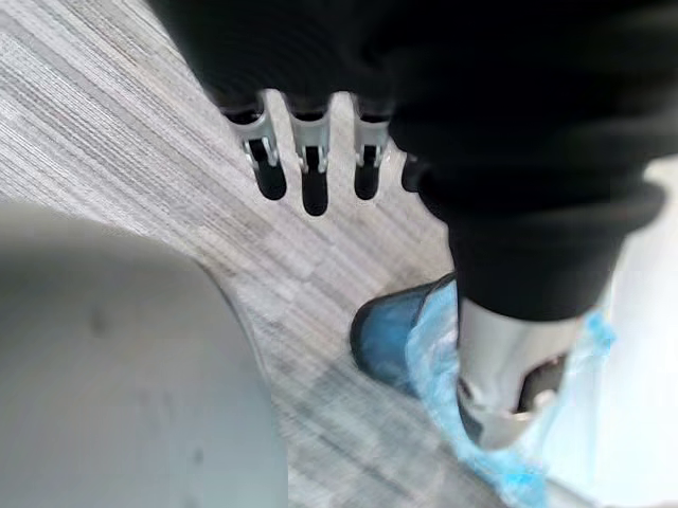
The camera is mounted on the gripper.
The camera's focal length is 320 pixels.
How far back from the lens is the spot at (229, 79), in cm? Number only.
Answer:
7.7
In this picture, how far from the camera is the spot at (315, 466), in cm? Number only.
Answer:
55.5
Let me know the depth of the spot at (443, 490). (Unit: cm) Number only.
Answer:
65.5
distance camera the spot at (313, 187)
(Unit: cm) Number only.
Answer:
16.6
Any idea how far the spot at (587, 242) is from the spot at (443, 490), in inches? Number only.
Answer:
30.6
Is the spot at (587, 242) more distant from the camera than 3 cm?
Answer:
Yes
